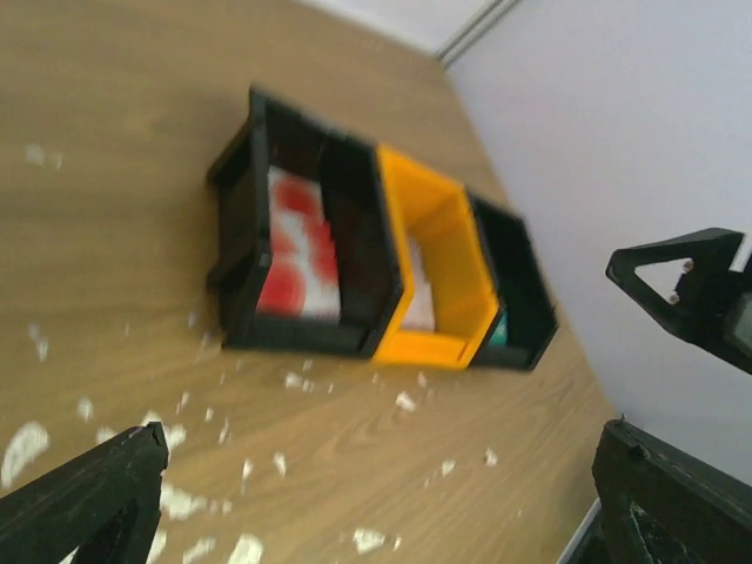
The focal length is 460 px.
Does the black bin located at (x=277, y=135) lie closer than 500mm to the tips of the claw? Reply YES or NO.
YES.
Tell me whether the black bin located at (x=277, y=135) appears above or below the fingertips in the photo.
Above.
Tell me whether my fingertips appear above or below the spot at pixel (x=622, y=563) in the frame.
Above.
